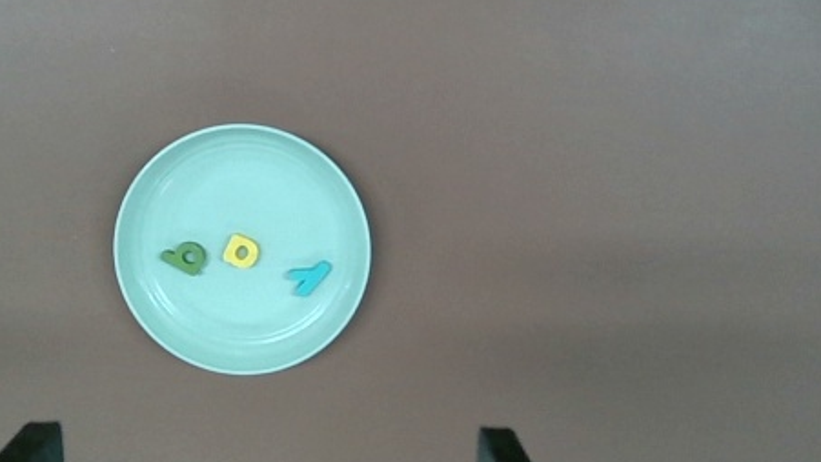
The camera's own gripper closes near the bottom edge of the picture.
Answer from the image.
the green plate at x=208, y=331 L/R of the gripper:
Left.
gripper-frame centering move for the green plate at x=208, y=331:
8 centimetres to the left and 10 centimetres down.
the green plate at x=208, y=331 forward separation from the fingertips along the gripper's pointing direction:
40 centimetres.
